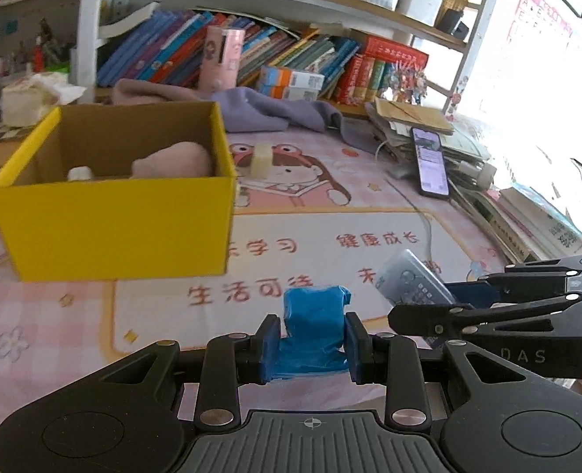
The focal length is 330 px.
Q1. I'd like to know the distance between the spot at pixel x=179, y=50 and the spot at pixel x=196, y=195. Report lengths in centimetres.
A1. 57.6 cm

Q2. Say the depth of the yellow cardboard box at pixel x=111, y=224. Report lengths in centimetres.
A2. 26.0 cm

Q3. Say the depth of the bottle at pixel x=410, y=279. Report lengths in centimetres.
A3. 19.6 cm

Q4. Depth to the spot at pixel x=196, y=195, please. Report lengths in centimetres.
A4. 26.9 cm

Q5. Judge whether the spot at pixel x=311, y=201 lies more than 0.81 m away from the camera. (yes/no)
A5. no

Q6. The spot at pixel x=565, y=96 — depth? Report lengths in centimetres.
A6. 119.6 cm

